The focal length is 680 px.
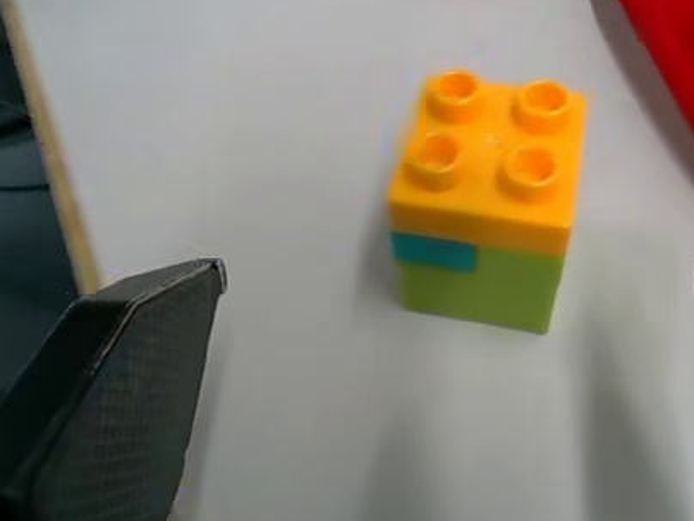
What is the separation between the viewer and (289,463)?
0.122m

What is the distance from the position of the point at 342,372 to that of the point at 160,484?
0.054m

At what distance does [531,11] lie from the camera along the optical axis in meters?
0.183

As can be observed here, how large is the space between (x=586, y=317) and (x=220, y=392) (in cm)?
7.1

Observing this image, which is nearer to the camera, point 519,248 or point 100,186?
point 519,248

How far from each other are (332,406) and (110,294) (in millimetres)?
56

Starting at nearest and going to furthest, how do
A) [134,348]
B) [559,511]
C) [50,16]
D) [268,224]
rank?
[134,348], [559,511], [268,224], [50,16]

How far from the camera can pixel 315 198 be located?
0.512 feet

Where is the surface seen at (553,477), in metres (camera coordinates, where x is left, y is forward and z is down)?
(-0.035, 0.112, 0.037)

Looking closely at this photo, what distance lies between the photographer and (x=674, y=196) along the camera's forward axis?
137 millimetres

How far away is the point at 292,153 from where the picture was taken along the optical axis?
0.166 m

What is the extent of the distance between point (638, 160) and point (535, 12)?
61mm

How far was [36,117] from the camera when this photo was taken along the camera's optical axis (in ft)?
0.609

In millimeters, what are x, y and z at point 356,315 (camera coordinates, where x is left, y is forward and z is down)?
(-2, 137, 11)

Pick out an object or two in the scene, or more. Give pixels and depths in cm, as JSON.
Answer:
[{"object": "block", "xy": [487, 212], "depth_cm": 10.8}]

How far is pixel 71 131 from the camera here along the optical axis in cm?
18.6

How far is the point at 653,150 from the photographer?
0.145 meters

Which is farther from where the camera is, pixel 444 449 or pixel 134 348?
pixel 444 449
